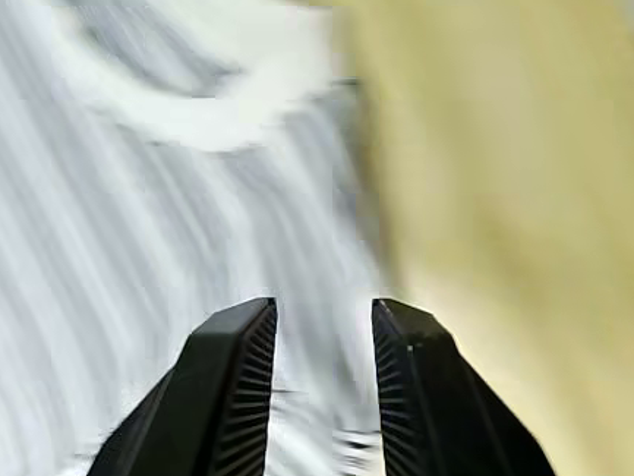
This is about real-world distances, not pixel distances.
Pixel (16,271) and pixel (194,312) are 9.1 cm apart.
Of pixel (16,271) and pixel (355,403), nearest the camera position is pixel (355,403).
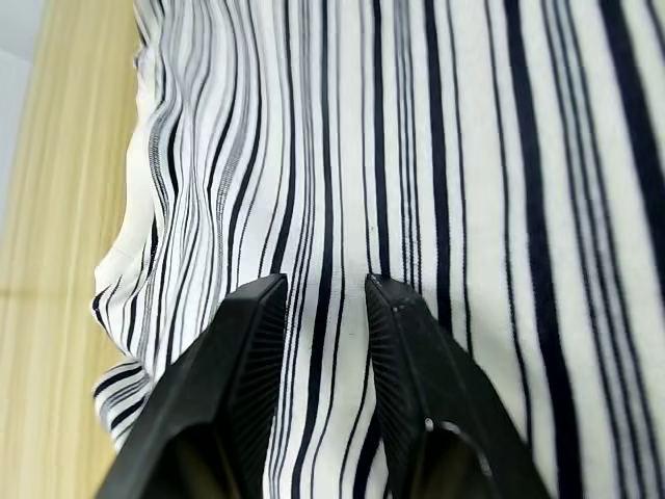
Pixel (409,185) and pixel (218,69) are 13.0 cm apart.
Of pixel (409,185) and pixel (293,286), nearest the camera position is pixel (409,185).
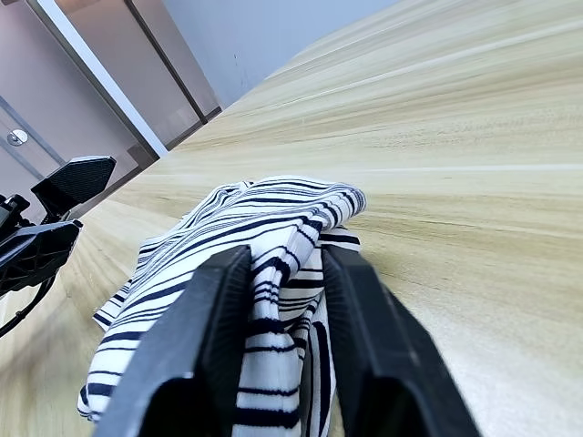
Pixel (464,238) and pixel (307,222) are 7.2 cm apart.
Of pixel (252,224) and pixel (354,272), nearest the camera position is pixel (354,272).
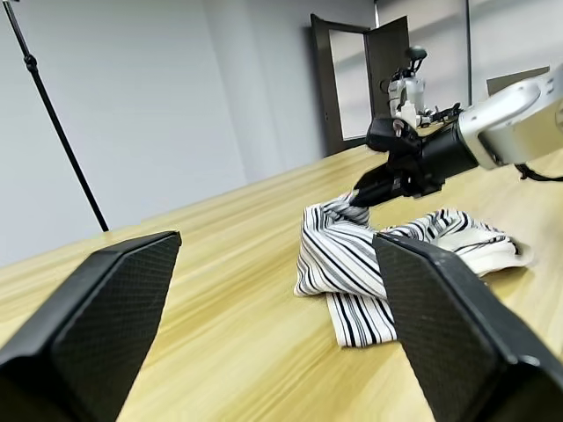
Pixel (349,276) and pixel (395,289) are 17.1 cm apart.
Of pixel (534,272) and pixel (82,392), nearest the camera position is pixel (82,392).
